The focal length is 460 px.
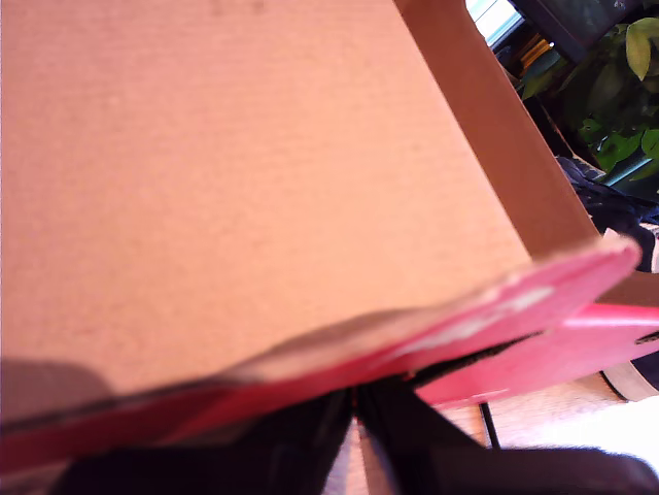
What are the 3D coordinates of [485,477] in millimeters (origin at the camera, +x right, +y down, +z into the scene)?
(16, 25, 53)

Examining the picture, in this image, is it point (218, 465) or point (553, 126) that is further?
point (553, 126)

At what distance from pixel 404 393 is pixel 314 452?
2.7 centimetres

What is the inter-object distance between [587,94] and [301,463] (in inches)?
25.04

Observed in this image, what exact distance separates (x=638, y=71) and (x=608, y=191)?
0.17 metres

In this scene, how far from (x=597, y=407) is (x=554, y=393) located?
6.0cm

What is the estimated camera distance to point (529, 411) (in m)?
0.29

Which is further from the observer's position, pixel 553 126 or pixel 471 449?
pixel 553 126

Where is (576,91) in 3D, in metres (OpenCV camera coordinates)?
(0.293, -0.207, 0.585)

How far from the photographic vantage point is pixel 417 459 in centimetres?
6.1

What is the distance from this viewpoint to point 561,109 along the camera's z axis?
0.62m

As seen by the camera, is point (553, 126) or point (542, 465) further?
point (553, 126)

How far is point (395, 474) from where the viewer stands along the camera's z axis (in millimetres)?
75

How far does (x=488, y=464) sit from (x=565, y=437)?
298mm

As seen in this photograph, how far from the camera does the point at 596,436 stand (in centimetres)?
33.6

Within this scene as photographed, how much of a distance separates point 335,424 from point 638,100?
2.152ft

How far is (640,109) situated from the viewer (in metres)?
0.59

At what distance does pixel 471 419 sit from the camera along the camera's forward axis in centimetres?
25.2

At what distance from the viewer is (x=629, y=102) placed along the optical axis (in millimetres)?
592

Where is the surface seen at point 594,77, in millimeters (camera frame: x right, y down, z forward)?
(302, -214, 559)

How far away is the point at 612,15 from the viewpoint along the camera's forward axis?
0.47m
